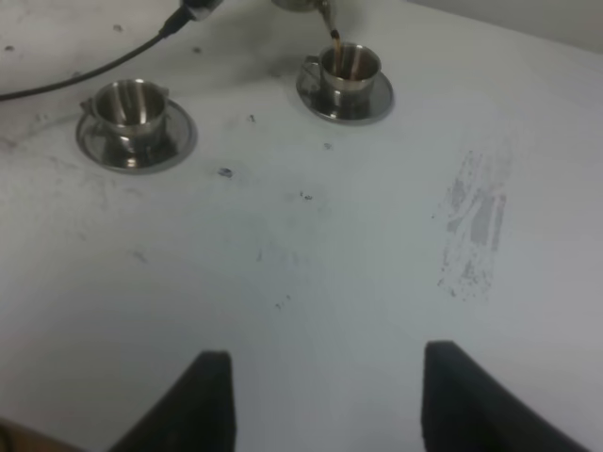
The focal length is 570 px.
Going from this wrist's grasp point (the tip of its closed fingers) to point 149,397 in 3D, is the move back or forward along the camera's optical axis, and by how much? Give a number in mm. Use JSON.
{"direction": "forward", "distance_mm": 234}

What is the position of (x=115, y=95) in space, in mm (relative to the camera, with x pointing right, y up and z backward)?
(-153, 107, -470)

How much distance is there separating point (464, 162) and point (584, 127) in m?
0.145

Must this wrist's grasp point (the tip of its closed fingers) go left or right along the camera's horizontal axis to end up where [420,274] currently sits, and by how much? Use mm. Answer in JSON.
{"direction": "right", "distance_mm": 86}

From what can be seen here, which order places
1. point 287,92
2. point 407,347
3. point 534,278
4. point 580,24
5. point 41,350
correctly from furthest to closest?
1. point 580,24
2. point 287,92
3. point 534,278
4. point 407,347
5. point 41,350

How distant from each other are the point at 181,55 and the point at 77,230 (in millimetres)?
229

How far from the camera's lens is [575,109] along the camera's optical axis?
0.585 m

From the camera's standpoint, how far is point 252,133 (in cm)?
51.2

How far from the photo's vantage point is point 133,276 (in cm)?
40.6

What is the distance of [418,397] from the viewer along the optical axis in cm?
37.3

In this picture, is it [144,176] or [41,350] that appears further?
[144,176]

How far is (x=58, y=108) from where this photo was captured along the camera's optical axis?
0.503 metres

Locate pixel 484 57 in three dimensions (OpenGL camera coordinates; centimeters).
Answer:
(19.6, 18.3, -62.6)

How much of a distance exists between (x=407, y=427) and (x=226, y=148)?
0.886 feet

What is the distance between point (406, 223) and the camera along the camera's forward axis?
465 millimetres

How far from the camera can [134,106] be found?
1.570ft

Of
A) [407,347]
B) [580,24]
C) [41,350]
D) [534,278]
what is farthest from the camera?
[580,24]

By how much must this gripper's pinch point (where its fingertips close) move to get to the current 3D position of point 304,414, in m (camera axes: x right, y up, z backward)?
(-0.002, -0.087, -0.239)

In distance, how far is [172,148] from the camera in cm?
48.1

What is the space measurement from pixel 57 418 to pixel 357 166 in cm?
42.6

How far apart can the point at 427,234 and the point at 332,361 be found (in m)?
0.138

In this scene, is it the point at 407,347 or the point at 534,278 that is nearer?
the point at 407,347

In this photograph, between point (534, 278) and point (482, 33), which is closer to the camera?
point (534, 278)

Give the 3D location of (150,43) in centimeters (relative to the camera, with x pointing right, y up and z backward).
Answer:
(-14.2, 17.0, -53.7)

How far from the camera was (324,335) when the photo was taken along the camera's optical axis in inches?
15.52

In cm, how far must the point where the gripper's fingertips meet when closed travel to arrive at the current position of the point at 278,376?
26.2

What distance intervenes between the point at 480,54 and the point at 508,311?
328 millimetres
